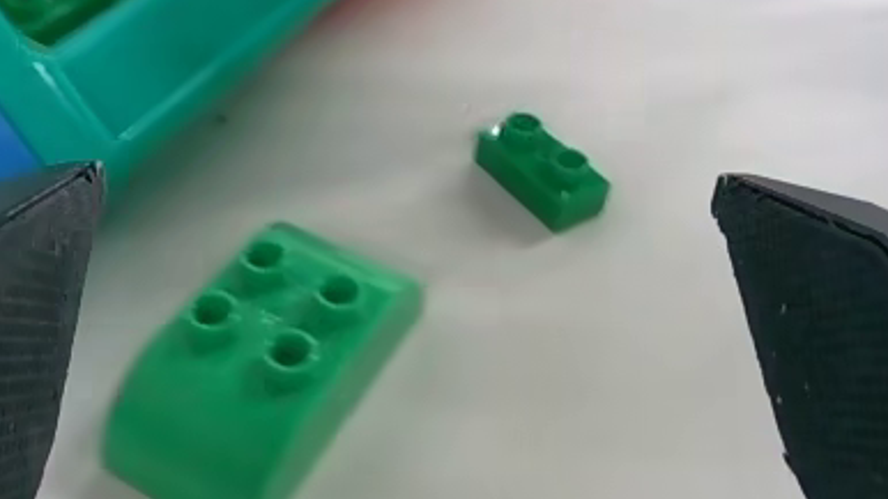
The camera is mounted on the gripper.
Comparing the larger green block located at (245, 387) and the square green studded brick located at (550, 175), the physically smaller object is the square green studded brick.
In this photo, the way the square green studded brick located at (550, 175) must go, left or right, to reach the larger green block located at (245, 387) is left.
Toward the square green studded brick located at (550, 175), the larger green block located at (245, 387) must move in the image in this vertical direction: up.
